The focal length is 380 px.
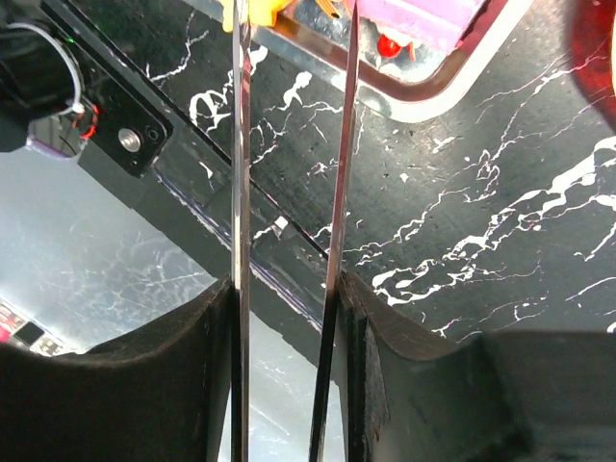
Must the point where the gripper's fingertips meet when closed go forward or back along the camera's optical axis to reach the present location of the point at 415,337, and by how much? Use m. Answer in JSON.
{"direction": "back", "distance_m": 0.069}

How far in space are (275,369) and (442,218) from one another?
0.28 m

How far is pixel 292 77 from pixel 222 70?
0.05 metres

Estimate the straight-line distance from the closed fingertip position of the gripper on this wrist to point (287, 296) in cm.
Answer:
23.1

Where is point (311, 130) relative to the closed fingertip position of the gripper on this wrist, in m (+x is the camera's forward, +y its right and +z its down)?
(0.121, 0.010, -0.091)

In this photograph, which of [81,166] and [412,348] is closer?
[412,348]

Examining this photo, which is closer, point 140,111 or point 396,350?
point 396,350

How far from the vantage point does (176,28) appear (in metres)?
0.26

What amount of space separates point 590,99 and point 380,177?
0.13 metres

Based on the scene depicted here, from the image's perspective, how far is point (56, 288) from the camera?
51.1 cm

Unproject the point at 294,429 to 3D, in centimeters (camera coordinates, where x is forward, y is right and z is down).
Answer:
(53.2, -2.1, 27.6)

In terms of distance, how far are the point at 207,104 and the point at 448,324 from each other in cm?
27.3

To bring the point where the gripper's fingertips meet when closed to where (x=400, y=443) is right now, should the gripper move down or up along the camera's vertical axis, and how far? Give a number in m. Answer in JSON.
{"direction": "down", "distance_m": 0.020}

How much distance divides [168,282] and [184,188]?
134 millimetres

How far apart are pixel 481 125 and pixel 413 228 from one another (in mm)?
89

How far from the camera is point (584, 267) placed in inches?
10.57

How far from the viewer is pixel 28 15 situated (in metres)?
0.28

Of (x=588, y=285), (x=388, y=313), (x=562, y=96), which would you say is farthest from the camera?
(x=588, y=285)

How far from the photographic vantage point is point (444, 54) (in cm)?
21.7

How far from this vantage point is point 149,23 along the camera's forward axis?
10.24 inches

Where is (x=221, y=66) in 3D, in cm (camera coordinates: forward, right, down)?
(26.3, -6.1, -11.7)

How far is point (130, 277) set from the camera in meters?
0.44

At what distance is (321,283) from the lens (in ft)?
1.17

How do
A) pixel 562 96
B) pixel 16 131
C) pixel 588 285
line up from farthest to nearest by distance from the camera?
pixel 588 285 → pixel 16 131 → pixel 562 96

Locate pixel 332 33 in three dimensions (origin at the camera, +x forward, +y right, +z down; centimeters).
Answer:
(23.0, 1.5, -12.3)

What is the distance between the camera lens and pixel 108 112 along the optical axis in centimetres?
30.8
